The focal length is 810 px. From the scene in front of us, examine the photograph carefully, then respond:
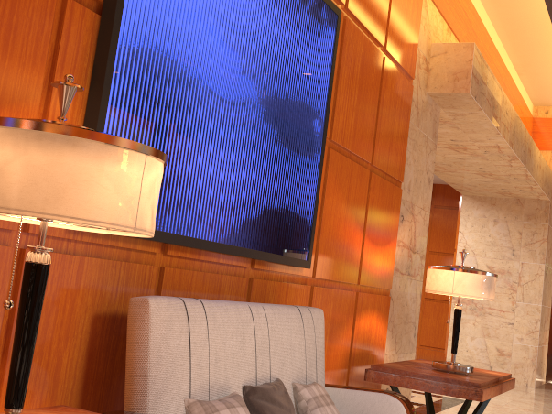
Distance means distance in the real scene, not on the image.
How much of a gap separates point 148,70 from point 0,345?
1072mm

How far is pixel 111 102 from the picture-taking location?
269 cm

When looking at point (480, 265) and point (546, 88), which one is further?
point (480, 265)

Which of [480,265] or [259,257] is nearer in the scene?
[259,257]

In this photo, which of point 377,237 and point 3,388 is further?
point 377,237

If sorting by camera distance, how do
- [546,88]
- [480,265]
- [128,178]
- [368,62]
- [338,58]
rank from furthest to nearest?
[480,265], [546,88], [368,62], [338,58], [128,178]

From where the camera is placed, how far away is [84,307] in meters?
2.74

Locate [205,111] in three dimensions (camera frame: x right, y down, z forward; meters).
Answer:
(-0.29, -0.39, 3.26)

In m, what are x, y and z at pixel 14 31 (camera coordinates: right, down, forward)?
(-0.76, -0.51, 2.33)

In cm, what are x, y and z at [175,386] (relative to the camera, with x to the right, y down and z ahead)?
(-34, 60, 274)

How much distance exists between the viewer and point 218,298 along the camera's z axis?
3.60 m

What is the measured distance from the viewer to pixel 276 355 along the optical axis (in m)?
3.48

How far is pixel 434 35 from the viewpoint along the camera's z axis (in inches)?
268

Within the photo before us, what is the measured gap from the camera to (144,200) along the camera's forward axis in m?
1.59

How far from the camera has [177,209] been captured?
313 centimetres

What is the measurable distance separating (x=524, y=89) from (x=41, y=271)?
10729 millimetres

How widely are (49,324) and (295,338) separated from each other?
1.37 meters

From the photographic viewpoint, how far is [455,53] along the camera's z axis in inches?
262

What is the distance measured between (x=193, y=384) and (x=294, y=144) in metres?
1.60

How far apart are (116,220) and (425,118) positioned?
17.9ft

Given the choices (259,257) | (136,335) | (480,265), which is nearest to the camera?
(136,335)

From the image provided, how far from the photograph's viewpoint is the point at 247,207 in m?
3.67

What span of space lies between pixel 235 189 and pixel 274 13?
87 centimetres
